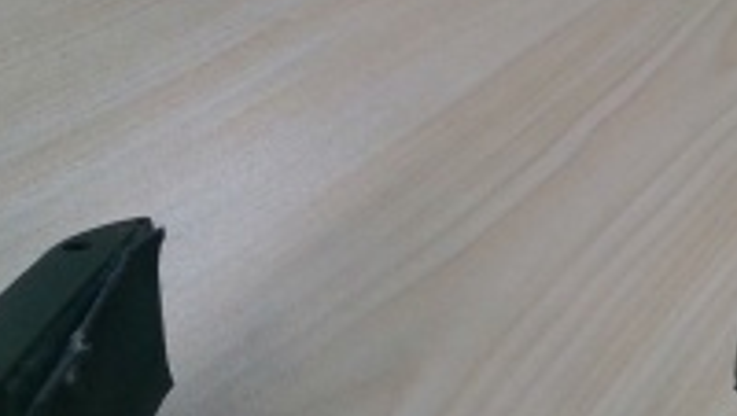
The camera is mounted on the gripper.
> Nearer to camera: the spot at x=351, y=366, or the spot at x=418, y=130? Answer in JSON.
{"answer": "spot at x=351, y=366"}
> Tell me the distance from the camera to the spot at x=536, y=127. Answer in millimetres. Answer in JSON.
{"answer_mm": 191}
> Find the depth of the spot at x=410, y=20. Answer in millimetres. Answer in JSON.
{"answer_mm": 194}
